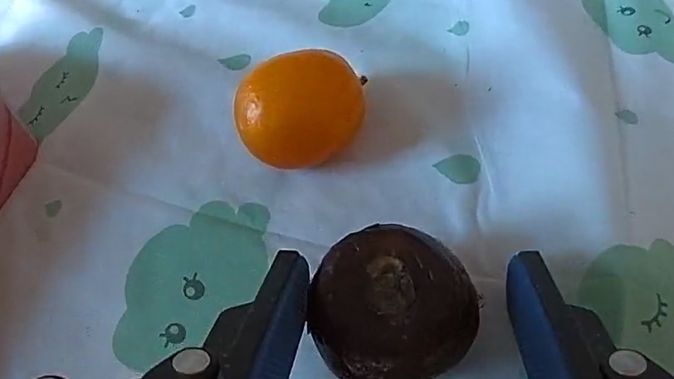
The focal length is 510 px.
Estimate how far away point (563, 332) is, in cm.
8.2
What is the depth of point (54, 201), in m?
0.153
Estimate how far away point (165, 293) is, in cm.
13.1
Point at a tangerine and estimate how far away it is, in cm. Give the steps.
Pixel: (299, 105)
Opposite edges: (233, 109), (364, 109)
Size in the image = 364 - 233 = 131 px
True size ≈ 3.9 cm
Distance = focal length * true size / size in the image = 510 * 3.9 / 131 = 15.2 cm
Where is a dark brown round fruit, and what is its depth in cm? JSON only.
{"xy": [391, 304], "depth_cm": 10.5}
